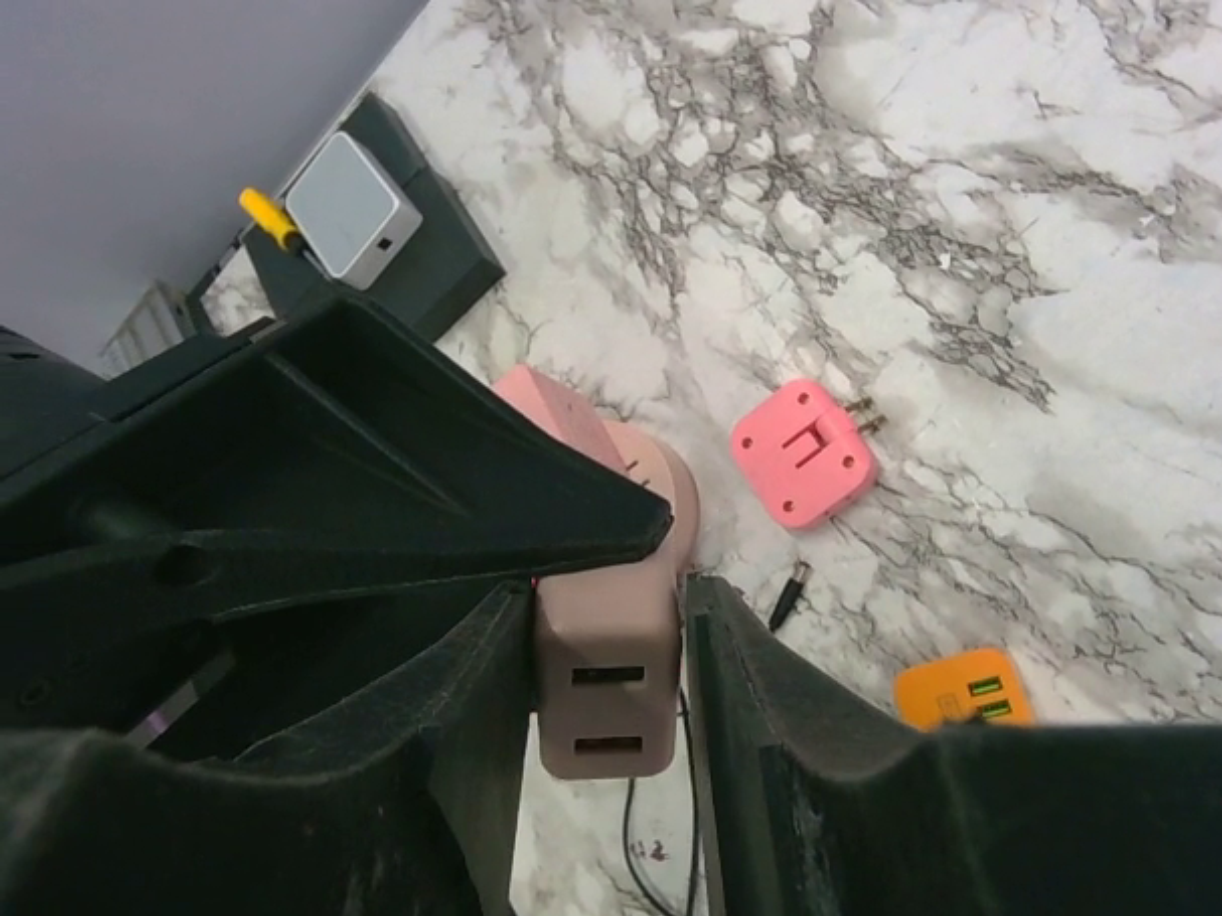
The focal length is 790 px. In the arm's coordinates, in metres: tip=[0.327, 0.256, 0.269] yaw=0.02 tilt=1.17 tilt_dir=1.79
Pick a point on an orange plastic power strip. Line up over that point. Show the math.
Orange plastic power strip: pixel (969, 685)
Spot straight below the gripper: (876, 650)
Gap right in the picture ~ 0.043 m
Gap up in the picture ~ -0.018 m
Picture right, in the arm's axes = (cos(yaw), sin(yaw)) = (cos(0.02), sin(0.02)) = (1.000, 0.020)
Picture up, in the arm's axes = (-sin(yaw), cos(yaw)) = (-0.020, 1.000)
Move = gap right * picture right + gap up * picture up = 0.043 * (1.000, 0.020) + (-0.018) * (-0.020, 1.000) = (0.043, -0.017) m
Target = tip + move = (0.327, 0.256) + (0.043, -0.017) = (0.370, 0.239) m
Length of the move = sqrt(0.043**2 + (-0.017)**2) = 0.046 m
Lined up to begin with (within 0.02 m)? 0.046 >= 0.02, so no
